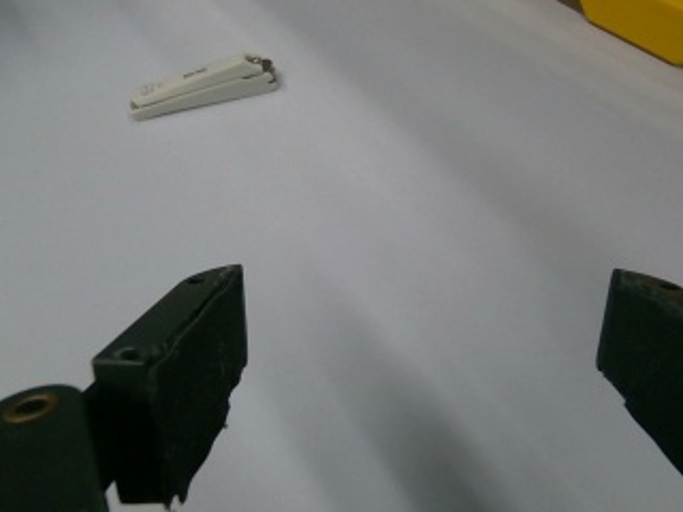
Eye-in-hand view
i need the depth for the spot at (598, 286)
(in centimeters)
15.3 cm.
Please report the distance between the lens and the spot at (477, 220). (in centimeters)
17.5 cm.
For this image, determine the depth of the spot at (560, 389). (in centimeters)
14.0 cm.
